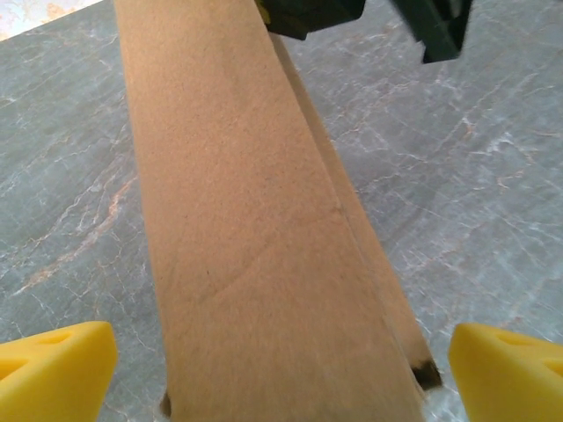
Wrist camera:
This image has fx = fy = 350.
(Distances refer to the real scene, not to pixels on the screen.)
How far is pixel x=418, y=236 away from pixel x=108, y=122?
0.291m
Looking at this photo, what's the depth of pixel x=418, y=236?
0.244m
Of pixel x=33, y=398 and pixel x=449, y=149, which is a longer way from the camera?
Pixel x=449, y=149
